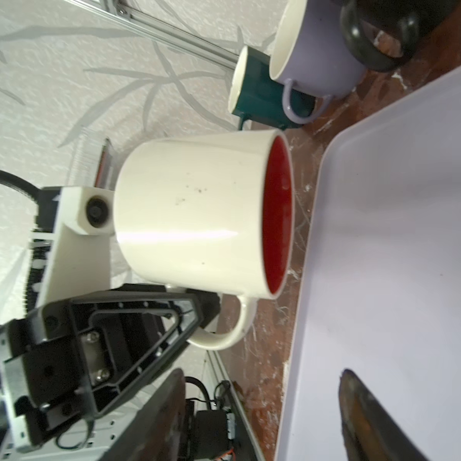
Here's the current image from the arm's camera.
For the handle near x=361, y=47 versus the white mug near x=204, y=191 in the camera frame, the vertical direction is up.
Pushing the white mug near x=204, y=191 to the purple mug near x=315, y=66 moves it, in depth from the camera, farther
The horizontal direction the purple mug near x=315, y=66 must move in the image to reach the white mug near x=204, y=191 is left.
Carrying the dark mug near x=404, y=18 to the white mug near x=204, y=191 means a horizontal move to the left in the frame.
Which way the handle moves to reach the white mug near x=204, y=191, left or right in the image: left.
In image terms, the vertical direction the purple mug near x=315, y=66 must move to reach the white mug near x=204, y=191 is down.
Pushing the dark mug near x=404, y=18 to the white mug near x=204, y=191 moves it, in depth from the camera, closer
